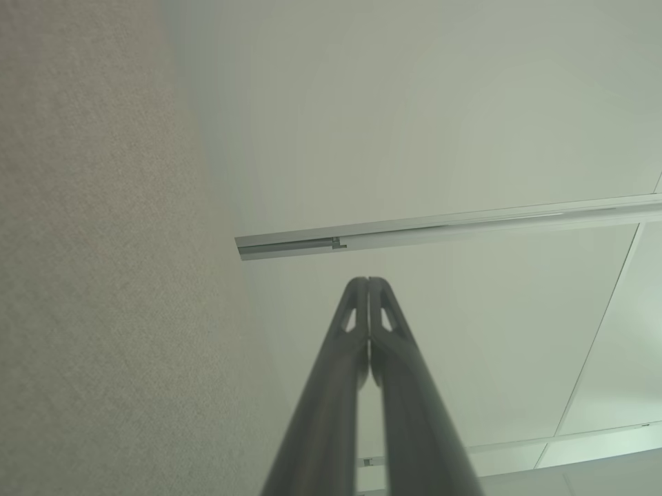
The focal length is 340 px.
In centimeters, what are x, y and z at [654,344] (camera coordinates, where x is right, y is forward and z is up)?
(96.4, 86.0, -28.8)

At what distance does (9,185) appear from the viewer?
0.157 m

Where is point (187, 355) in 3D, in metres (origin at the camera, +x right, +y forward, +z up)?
(-0.110, 0.271, -0.084)

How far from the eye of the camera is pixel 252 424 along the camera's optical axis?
0.390 metres

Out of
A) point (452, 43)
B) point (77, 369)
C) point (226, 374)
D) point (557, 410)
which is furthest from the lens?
point (557, 410)

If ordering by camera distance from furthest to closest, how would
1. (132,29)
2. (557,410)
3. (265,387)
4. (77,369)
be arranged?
(557,410) → (265,387) → (132,29) → (77,369)

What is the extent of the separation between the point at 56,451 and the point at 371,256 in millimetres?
669

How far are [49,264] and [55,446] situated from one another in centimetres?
8.5

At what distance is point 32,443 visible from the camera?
0.151 m

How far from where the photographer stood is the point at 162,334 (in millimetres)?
245

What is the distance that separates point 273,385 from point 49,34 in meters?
0.449

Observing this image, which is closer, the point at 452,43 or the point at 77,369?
the point at 77,369

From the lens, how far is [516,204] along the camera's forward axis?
26.97 inches

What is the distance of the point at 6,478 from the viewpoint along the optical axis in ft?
0.455

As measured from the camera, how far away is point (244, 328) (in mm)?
408

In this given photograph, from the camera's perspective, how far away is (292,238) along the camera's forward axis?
77.7 cm

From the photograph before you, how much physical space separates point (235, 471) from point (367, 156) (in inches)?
21.38

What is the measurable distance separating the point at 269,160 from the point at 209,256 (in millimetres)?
397

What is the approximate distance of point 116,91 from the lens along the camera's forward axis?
0.779 ft

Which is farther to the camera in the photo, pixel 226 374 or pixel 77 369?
pixel 226 374

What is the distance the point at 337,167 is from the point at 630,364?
1076 millimetres

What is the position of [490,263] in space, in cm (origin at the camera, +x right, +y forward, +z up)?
(38.0, 76.3, -3.7)

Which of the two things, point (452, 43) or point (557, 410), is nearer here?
point (452, 43)
